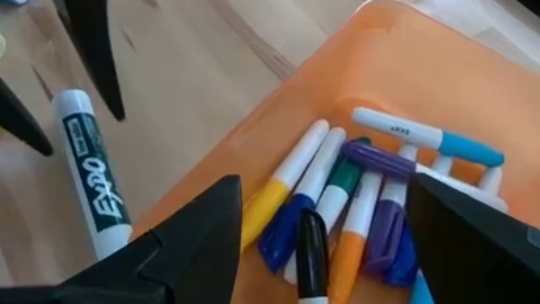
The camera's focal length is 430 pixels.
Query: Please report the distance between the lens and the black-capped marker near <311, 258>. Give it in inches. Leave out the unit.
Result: 7.3
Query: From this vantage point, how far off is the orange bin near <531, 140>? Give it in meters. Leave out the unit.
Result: 0.221
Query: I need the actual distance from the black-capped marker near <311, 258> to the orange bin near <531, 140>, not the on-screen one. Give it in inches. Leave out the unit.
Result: 5.4
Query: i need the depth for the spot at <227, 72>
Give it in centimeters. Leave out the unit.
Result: 26.6
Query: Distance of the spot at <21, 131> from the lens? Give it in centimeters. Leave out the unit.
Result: 18.8
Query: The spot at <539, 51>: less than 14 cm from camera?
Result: No
